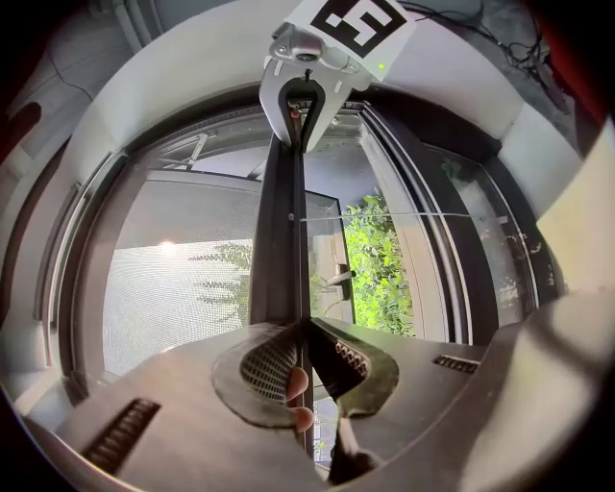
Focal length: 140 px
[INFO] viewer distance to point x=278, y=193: 5.4 inches
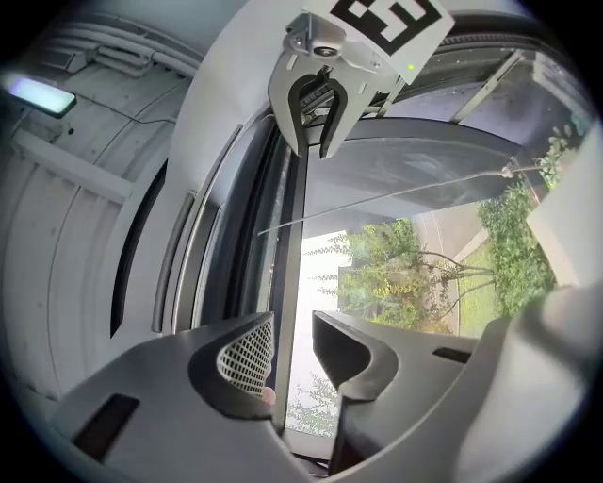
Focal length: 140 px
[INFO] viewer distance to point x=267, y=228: 7.6 inches
